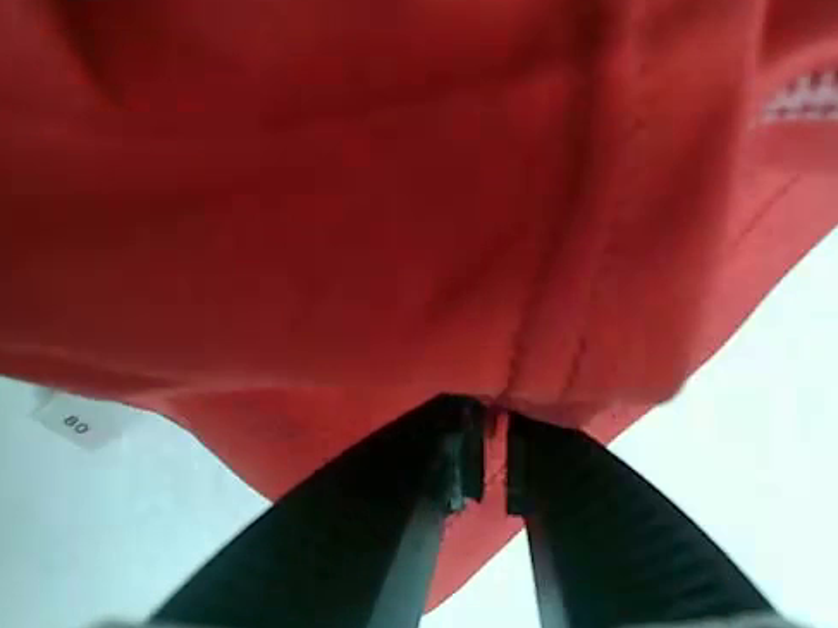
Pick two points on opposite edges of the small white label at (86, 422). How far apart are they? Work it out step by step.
Actual size ≈ 1.7 cm
Edges: (33, 409), (120, 431)
Apparent size = sqrt((120 - 33)^2 + (431 - 409)^2) = 90 px
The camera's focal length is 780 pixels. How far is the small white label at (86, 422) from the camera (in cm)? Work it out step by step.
Depth = focal length * actual size / apparent size = 780 * 1.7 / 90 = 14.7 cm
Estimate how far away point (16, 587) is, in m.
0.163
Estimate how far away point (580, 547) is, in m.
0.096
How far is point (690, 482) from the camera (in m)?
0.162
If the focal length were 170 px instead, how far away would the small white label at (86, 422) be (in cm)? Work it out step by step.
Depth = focal length * actual size / apparent size = 170 * 1.7 / 90 = 3.2 cm
